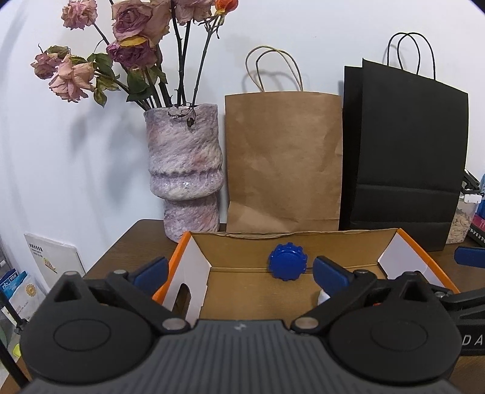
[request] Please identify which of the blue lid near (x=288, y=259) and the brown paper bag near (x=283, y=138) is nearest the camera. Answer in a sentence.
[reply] Between the blue lid near (x=288, y=259) and the brown paper bag near (x=283, y=138), the lens is nearest to the blue lid.
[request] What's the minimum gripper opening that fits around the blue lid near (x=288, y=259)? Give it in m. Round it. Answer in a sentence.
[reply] To fit around the blue lid near (x=288, y=259), the fingers should spread 0.05 m.
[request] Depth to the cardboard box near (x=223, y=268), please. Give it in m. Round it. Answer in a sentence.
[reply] The distance from the camera to the cardboard box near (x=223, y=268) is 0.33 m.
